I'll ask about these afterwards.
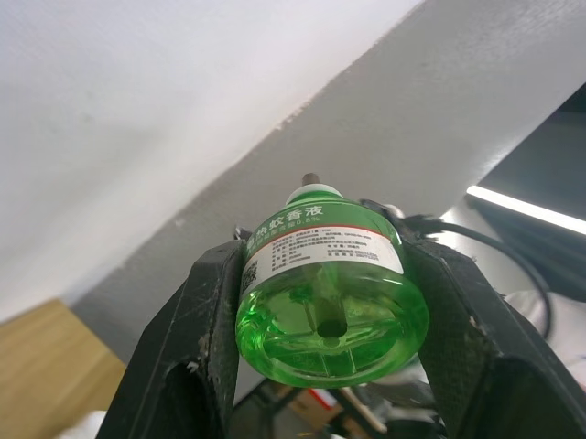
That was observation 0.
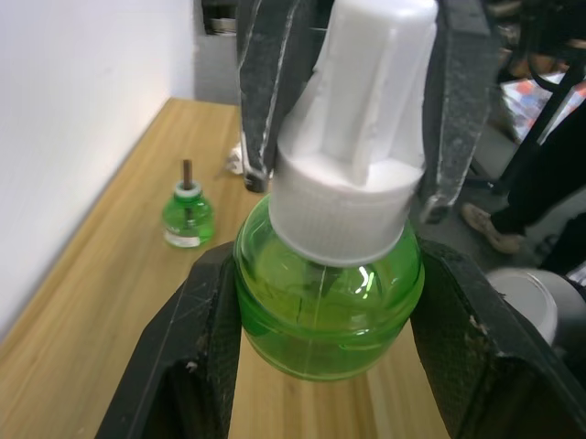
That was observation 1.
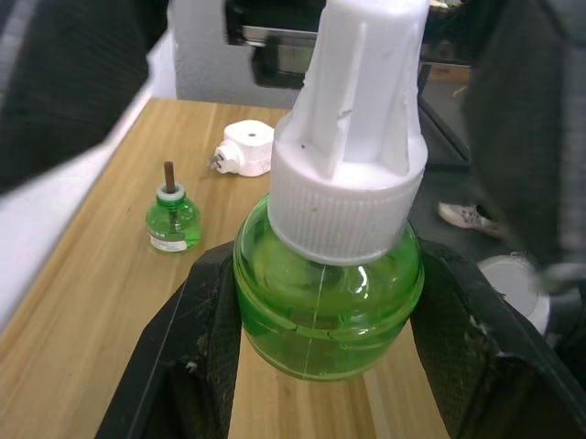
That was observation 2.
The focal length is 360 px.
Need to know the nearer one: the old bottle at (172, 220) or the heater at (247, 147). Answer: old bottle
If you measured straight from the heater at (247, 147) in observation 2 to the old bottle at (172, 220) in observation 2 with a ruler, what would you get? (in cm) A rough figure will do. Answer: 13
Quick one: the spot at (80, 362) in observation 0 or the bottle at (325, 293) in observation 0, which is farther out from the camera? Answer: spot at (80, 362) in observation 0
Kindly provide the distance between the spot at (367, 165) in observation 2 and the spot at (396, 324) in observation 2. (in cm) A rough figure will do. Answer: 3
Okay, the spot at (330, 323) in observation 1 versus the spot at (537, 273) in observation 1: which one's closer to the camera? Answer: spot at (330, 323) in observation 1
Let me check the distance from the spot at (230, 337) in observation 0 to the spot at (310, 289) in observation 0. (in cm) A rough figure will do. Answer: 2
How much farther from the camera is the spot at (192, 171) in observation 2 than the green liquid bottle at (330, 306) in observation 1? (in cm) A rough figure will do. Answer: 33
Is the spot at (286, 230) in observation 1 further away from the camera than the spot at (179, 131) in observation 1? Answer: No.
